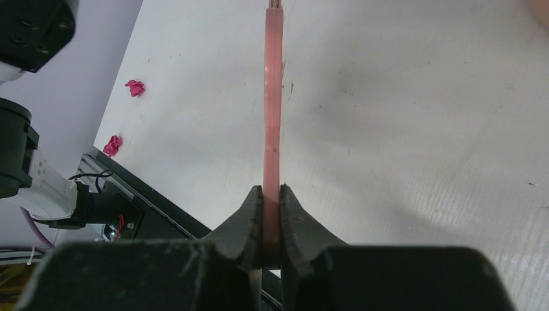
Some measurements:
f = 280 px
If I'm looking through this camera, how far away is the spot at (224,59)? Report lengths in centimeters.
48.5 cm or so.

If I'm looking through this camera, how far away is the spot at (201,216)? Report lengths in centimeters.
43.9 cm or so.

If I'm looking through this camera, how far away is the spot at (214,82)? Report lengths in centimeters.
49.1 cm or so.

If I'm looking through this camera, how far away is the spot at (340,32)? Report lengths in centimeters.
35.3 cm or so.

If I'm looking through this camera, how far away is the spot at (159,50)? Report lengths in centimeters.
64.3 cm or so.

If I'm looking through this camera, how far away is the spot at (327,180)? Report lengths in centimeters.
32.3 cm or so.

